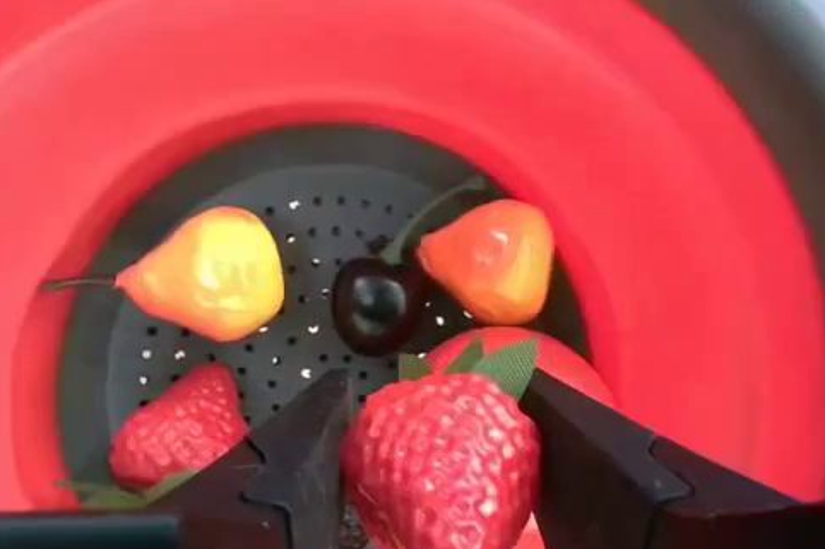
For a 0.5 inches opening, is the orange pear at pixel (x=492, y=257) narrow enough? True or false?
false
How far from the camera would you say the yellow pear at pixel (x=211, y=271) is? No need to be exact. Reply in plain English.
5 inches, roughly.
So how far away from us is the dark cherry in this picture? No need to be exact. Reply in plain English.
It's 5 inches away.
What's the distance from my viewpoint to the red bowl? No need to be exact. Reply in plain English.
The red bowl sits about 4 inches away.
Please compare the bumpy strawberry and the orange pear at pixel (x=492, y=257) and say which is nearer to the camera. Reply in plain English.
The bumpy strawberry sits closer.
